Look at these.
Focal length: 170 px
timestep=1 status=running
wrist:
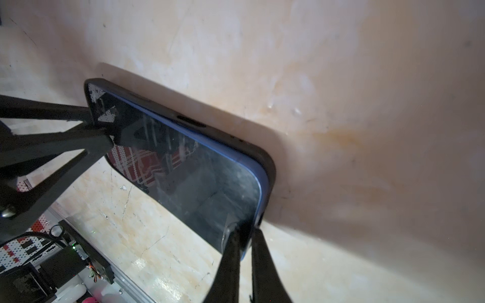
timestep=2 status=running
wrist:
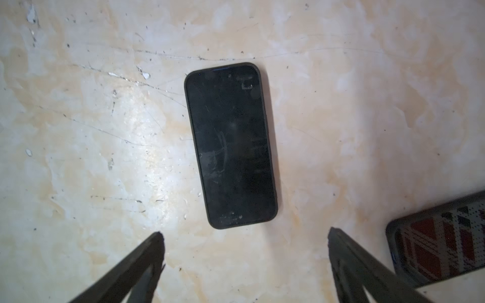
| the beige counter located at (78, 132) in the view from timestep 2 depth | 17.3 cm |
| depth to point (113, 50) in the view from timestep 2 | 16.7 cm |
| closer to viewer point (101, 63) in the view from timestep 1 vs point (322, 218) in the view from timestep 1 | point (322, 218) in the view from timestep 1 |
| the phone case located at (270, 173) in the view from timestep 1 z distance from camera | 7.7 cm |
